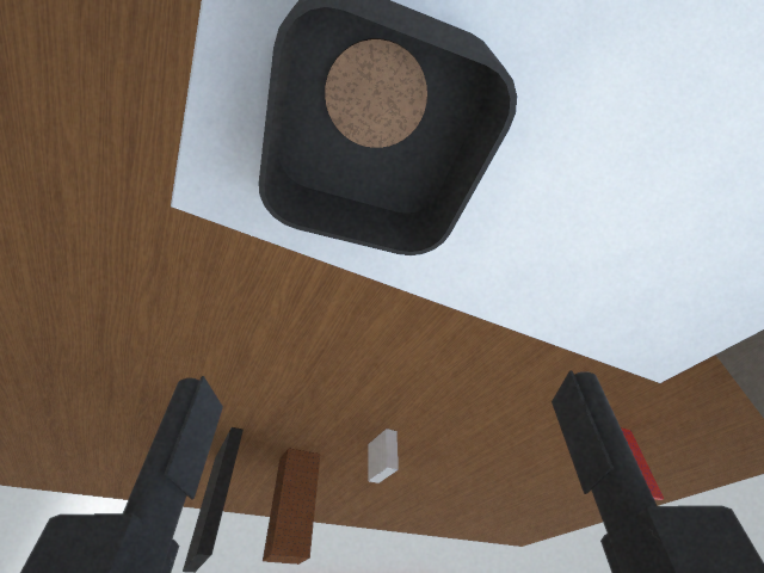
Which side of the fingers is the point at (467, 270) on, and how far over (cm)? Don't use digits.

Right eleven centimetres.

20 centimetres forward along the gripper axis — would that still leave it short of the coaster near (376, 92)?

Yep.

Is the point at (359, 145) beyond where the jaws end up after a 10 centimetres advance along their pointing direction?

Yep.

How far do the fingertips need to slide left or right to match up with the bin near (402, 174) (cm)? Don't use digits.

Right two centimetres.

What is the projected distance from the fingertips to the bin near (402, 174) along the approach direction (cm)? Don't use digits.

Thirty centimetres.

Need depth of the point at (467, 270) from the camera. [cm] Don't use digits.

Forty-nine centimetres.

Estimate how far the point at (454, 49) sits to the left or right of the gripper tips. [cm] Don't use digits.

Right five centimetres.

